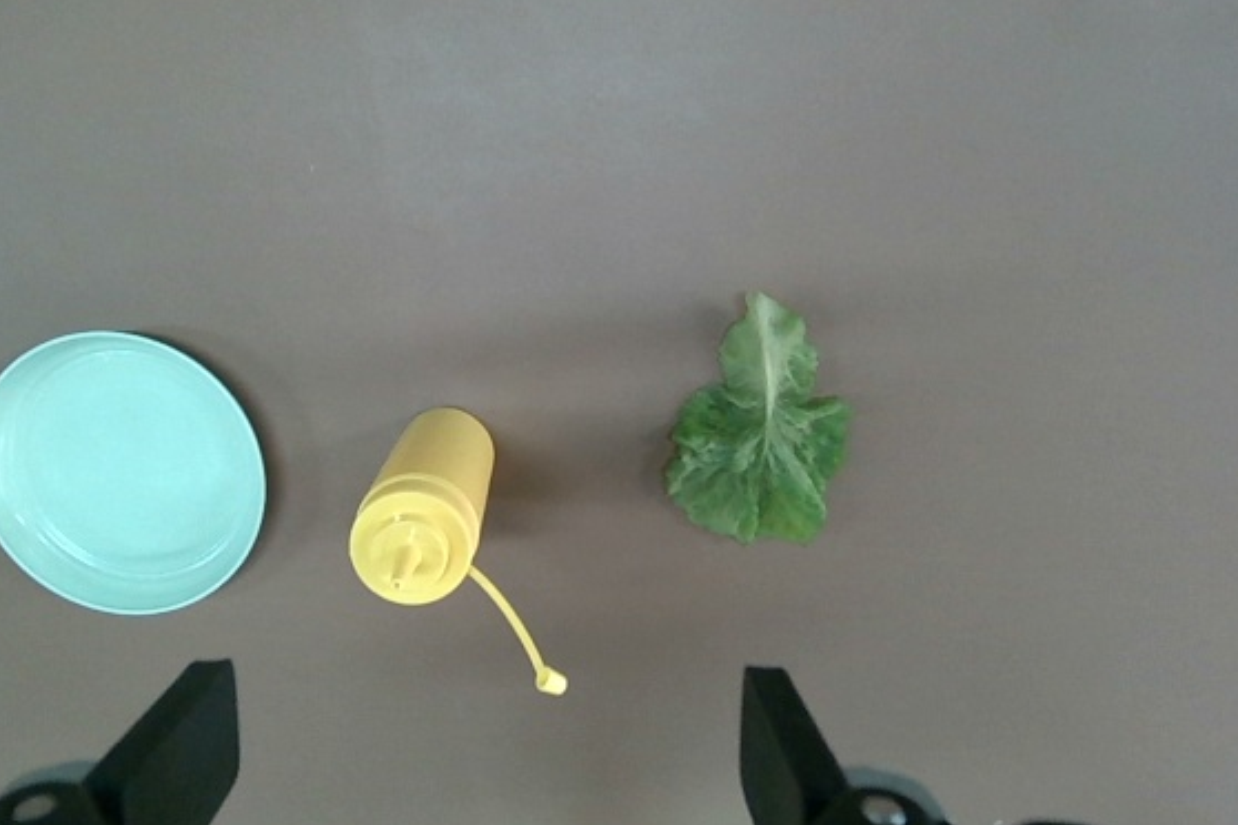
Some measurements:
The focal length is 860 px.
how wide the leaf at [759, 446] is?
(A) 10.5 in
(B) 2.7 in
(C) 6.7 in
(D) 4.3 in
(D) 4.3 in
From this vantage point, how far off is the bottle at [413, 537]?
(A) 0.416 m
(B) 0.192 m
(A) 0.416 m
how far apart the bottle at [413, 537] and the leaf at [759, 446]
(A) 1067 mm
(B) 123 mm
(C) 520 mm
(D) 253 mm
(D) 253 mm
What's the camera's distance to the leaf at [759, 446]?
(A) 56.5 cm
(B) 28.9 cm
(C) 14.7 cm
(A) 56.5 cm
